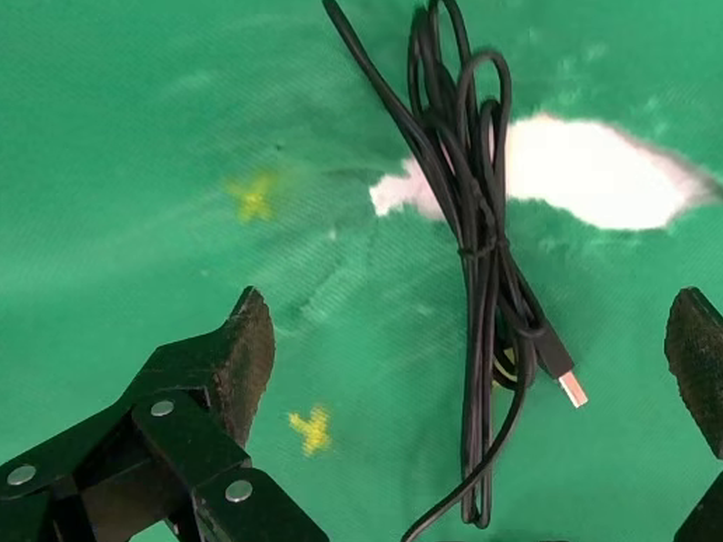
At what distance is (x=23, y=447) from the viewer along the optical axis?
0.641 ft

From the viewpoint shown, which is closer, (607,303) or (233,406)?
(233,406)

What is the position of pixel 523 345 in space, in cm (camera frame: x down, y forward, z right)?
(2.2, 17.4, 4.7)

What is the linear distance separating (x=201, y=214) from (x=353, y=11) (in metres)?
0.073

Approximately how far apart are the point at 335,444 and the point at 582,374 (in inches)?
3.21

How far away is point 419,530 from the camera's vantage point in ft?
0.636

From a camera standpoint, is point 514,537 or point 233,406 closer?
point 233,406

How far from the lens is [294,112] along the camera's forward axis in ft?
0.588

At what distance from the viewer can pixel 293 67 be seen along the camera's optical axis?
0.177 metres

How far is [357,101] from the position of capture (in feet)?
0.585

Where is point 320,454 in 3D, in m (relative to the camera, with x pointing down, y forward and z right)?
(0.058, 0.195, -0.012)

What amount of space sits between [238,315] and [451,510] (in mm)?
106

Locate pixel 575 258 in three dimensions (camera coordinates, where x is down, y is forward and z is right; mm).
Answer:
(-4, 184, 67)

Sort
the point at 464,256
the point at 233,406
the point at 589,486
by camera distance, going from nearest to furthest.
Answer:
the point at 233,406
the point at 464,256
the point at 589,486

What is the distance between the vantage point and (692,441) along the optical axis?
7.60 inches

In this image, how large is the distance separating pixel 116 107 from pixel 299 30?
2.20 inches

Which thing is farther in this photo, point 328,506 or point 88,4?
point 328,506

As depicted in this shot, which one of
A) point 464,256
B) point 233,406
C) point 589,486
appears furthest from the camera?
point 589,486

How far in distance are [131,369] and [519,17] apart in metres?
0.155

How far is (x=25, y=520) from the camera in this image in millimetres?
84

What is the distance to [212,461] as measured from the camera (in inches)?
3.53

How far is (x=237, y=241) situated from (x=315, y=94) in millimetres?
49

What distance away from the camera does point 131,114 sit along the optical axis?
180 mm
